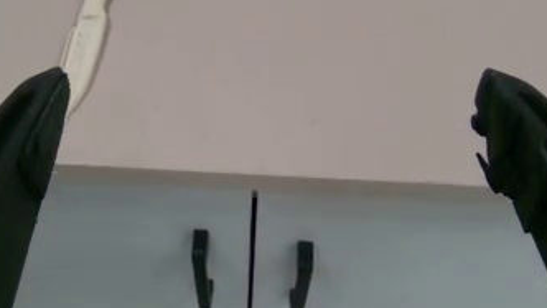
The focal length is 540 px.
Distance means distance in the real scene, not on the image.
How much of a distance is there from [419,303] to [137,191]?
24.2 cm

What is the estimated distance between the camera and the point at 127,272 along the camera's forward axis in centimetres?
43.0

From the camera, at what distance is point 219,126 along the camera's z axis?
356 millimetres

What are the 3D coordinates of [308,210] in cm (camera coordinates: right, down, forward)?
(2.2, 3.6, 36.0)

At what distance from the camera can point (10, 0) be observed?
0.418 meters

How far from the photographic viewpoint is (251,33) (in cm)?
41.1

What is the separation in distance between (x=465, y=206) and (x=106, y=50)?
27.3 centimetres

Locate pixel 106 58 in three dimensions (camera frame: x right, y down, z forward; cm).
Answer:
(-12.5, -7.1, 38.9)

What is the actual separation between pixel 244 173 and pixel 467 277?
7.47 inches

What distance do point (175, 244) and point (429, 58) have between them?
23.1cm

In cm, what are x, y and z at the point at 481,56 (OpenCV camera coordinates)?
(15.3, -7.3, 40.4)

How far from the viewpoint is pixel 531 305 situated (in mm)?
434

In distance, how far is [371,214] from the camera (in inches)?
14.21

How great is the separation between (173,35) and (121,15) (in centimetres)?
5.0

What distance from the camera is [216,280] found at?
1.437 feet

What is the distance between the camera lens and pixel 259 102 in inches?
14.53

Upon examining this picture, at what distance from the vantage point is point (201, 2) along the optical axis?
430mm

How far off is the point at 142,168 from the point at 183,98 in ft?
0.206
